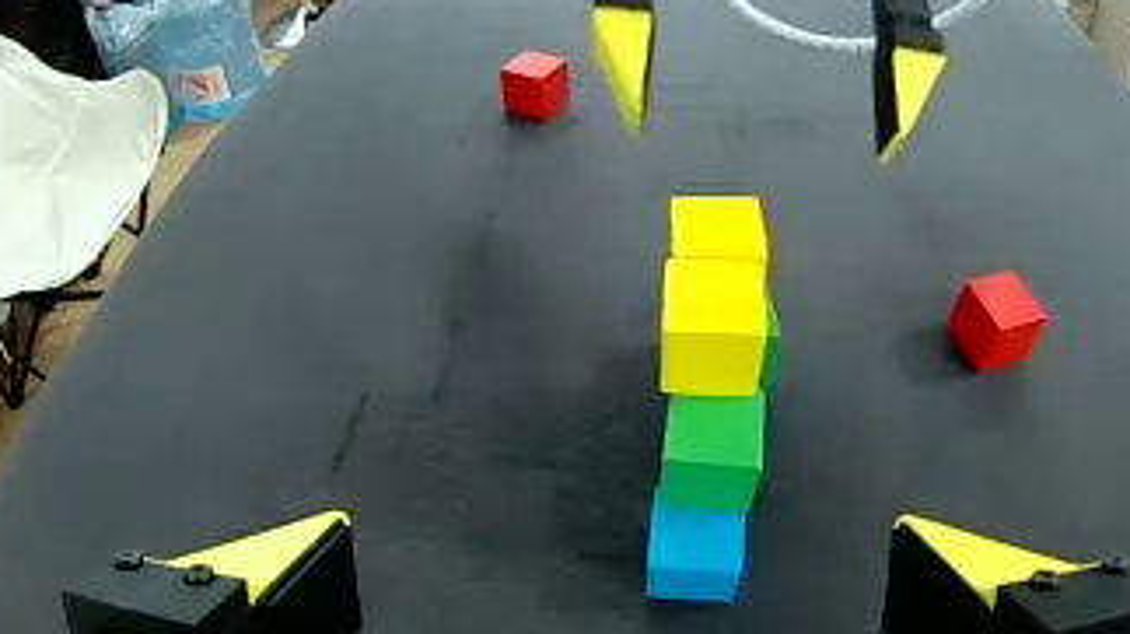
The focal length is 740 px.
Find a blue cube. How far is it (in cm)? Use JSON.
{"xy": [697, 548], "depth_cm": 22.0}
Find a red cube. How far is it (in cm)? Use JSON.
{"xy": [998, 320], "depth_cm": 28.5}
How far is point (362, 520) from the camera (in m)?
0.257
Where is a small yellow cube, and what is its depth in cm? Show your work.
Location: (711, 225)
Opposite edges: (673, 231), (764, 231)
Size in the image = 764 − 673 = 91 px
Actual size ≈ 3.0 cm
Distance = focal length × actual size ÷ size in the image = 740 × 3.0 ÷ 91 = 24.4 cm
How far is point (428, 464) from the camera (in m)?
0.277
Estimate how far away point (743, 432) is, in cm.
21.7
